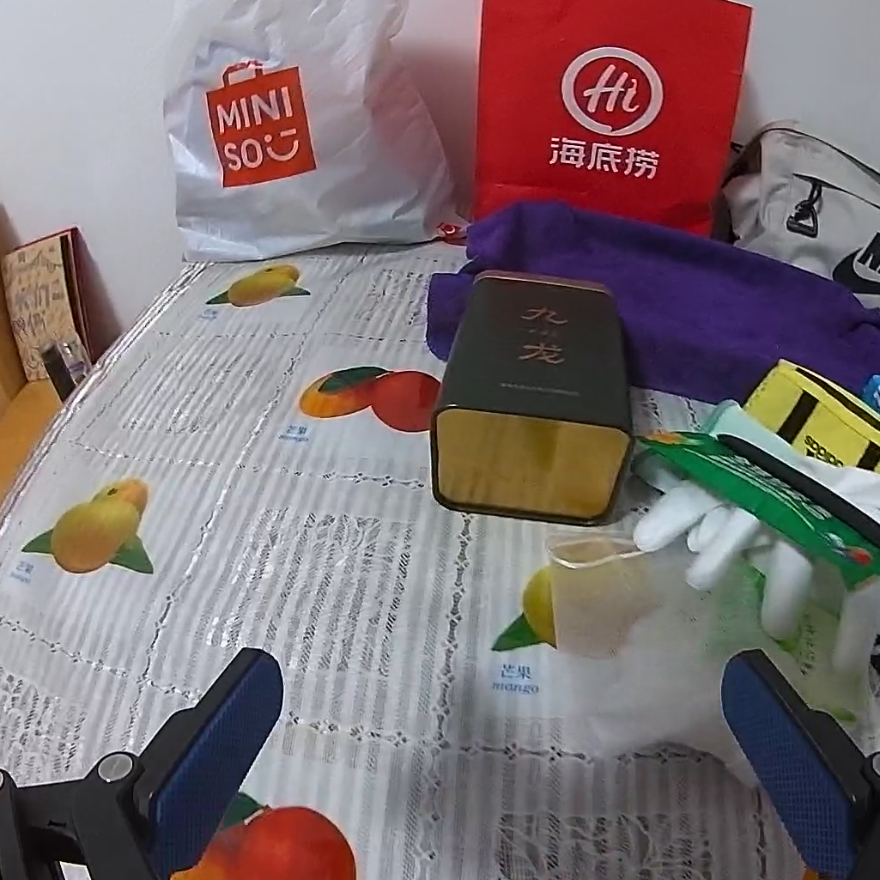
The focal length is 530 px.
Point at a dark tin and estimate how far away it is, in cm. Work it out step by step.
Position in the image: (539, 397)
Edge pixels: (440, 387), (632, 410)
Size in pixels = sqrt((632 - 440)**2 + (410 - 387)**2) = 193 px
Physical size ~ 7.5 cm
Depth = focal length * physical size / size in pixels = 530 * 7.5 / 193 = 20.6 cm
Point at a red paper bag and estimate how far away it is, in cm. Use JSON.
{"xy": [608, 96], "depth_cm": 33.7}
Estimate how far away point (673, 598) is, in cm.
19.6
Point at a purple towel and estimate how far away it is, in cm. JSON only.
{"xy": [685, 294], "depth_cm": 39.9}
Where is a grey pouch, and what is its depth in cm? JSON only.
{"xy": [865, 251], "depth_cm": 38.1}
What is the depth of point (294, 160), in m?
0.31
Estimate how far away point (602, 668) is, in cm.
19.1
